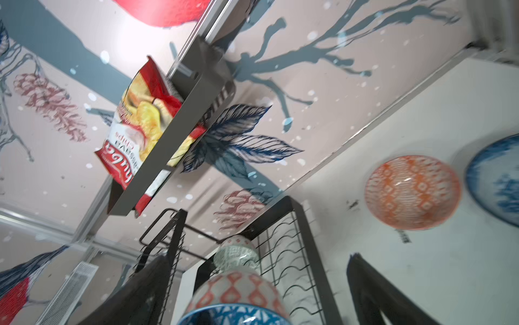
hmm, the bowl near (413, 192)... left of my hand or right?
right

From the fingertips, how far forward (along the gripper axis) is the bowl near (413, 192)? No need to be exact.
19 cm

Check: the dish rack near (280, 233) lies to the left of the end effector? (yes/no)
no

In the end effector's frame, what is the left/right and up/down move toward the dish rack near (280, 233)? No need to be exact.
right: 6 cm; down: 28 cm

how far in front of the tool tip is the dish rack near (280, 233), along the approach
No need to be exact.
28 cm

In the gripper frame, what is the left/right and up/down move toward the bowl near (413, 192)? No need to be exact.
right: 27 cm; down: 10 cm

